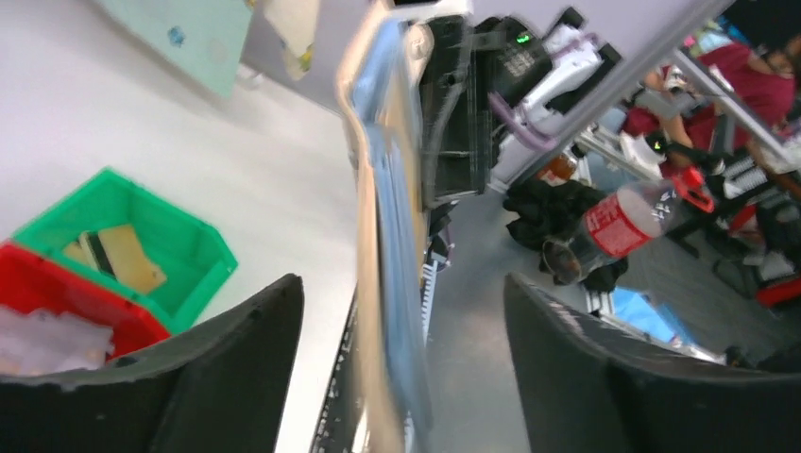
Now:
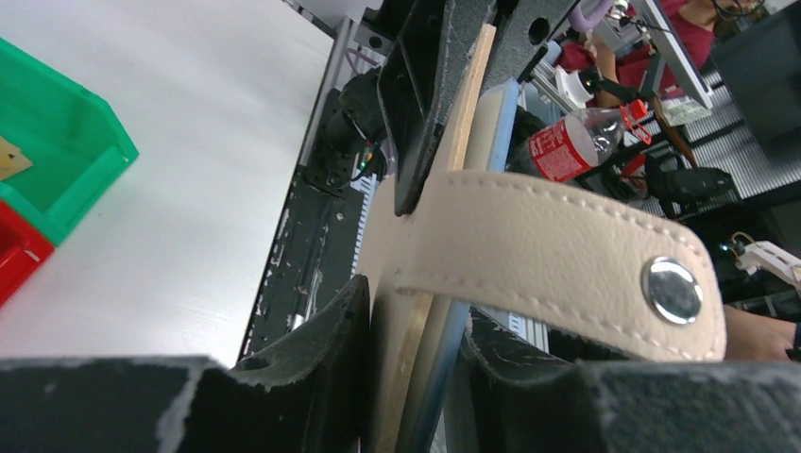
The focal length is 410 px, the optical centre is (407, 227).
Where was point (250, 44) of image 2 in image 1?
[325, 163]
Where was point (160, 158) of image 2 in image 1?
[254, 265]
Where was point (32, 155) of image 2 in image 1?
[167, 271]
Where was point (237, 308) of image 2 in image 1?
[313, 391]
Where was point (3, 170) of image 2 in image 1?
[148, 285]
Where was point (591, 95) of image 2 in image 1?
[662, 158]
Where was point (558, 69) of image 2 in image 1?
[622, 136]
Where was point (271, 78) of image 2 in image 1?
[342, 188]
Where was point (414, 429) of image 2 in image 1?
moved
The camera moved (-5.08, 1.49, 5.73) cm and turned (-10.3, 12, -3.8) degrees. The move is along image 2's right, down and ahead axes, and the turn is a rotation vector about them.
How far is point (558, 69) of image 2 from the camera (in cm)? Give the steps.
In image 1: (622, 136)
Lens distortion: small
With the camera's turn undone = (622, 136) rotated by (10.3, -12, 3.8) degrees = (538, 78)
Parallax in x = 538 - 558 = -20 px
Pixels from centre = 538 - 407 = 131 px
Depth = (focal length * move right - pixels from centre * move ahead) / parallax = (410 * (-5.08) - 131 * 5.73) / (-20) = (-2082.8 - 750.63) / (-20) = -2833.43 / (-20) = 141.7 cm
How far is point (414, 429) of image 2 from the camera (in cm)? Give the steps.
In image 1: it moved, so can't triangulate
Estimated depth: about 8.3 cm
